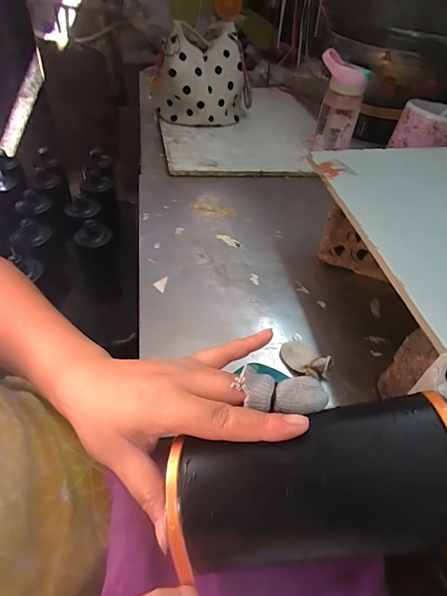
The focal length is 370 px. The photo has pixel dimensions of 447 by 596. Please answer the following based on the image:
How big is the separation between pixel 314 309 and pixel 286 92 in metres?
0.75

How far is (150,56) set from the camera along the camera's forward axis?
4.060 feet

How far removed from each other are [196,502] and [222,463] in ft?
0.09

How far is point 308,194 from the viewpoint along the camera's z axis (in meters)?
0.65

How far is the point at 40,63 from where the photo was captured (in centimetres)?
143.5

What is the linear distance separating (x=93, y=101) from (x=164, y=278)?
1.36m

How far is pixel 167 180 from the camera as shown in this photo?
650 millimetres

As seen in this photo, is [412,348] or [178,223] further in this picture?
[178,223]

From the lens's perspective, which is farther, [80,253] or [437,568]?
[80,253]

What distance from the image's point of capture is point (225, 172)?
66.3 centimetres

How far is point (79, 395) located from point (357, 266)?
389mm

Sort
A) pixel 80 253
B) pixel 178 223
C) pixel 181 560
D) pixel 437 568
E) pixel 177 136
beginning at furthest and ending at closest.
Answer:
1. pixel 80 253
2. pixel 177 136
3. pixel 178 223
4. pixel 437 568
5. pixel 181 560

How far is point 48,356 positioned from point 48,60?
5.661 feet

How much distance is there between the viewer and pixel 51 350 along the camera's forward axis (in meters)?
0.30

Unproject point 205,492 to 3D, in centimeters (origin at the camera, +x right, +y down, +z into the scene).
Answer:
(-1.1, 11.8, 22.5)

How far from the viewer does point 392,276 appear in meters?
0.34

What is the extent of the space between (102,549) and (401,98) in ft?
2.84

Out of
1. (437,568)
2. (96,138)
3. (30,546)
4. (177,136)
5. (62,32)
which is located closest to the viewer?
(437,568)

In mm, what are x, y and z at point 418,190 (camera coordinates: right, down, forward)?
(223, -123, 428)

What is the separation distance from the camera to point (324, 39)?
872mm

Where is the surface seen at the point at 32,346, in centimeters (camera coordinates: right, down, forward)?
(-15.8, 4.0, 30.8)

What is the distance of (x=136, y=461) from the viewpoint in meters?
0.23

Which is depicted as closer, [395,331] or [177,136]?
[395,331]
